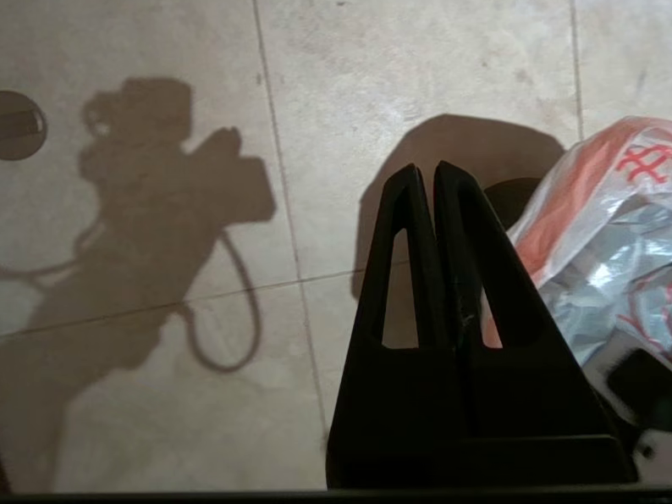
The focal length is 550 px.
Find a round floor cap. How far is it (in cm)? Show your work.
Location: (7, 125)
Endpoints: (8, 91), (8, 160)
Span in the image = 160 − 91 = 69 px
Physical span ≈ 6.0 cm
Distance from the camera = focal length × physical span ÷ span in the image = 550 × 6.0 ÷ 69 = 47.8 cm
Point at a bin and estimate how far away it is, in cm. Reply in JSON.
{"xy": [510, 197], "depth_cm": 56.1}
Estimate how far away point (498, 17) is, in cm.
53.8
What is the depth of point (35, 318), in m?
0.504
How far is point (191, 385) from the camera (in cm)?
53.9
